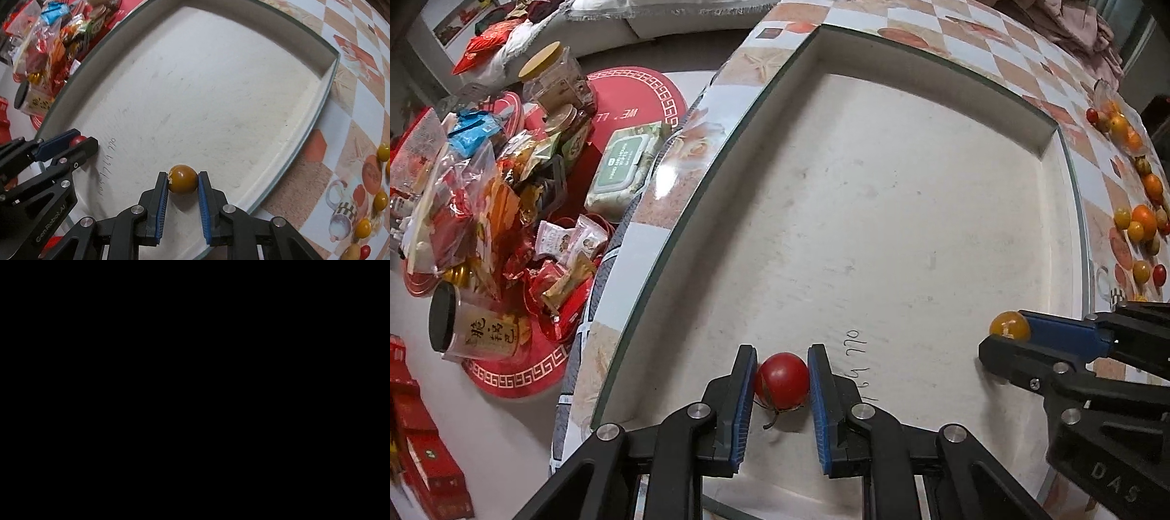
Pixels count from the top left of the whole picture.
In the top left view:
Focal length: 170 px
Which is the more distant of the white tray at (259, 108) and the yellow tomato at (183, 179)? That's the white tray.
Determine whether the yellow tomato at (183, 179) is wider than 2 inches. No.
